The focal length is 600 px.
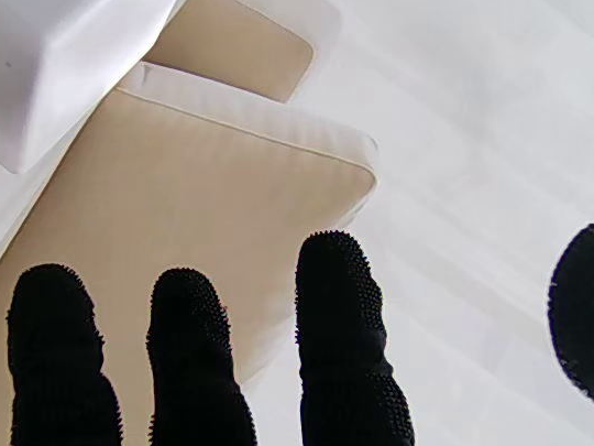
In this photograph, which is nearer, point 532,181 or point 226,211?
point 226,211

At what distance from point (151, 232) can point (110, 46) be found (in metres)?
0.327

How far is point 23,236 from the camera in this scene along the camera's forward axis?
1.338ft

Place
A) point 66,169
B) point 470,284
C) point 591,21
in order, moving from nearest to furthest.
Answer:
point 66,169, point 470,284, point 591,21

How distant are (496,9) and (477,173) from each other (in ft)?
0.534

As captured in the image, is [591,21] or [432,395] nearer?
[432,395]

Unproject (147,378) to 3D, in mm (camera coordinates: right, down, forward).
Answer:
(-104, 109, 406)

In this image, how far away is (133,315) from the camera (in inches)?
16.34

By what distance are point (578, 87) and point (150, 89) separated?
384mm

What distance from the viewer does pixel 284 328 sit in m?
0.445

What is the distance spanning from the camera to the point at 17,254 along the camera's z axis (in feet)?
1.323

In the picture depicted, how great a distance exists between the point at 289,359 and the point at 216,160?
0.160 metres

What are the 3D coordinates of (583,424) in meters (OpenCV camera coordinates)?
(0.217, 0.157, 0.502)

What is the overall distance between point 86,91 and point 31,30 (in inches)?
1.28

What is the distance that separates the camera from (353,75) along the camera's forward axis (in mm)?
521

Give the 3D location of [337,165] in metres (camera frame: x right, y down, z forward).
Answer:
(0.029, -0.045, 0.491)

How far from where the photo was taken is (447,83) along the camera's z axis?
548mm

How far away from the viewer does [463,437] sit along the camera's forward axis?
1.525 ft

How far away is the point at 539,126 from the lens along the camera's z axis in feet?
1.860

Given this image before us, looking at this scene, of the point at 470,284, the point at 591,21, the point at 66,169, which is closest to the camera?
the point at 66,169

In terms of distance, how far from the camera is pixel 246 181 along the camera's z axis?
18.38 inches

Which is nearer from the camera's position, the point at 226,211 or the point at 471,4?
the point at 226,211
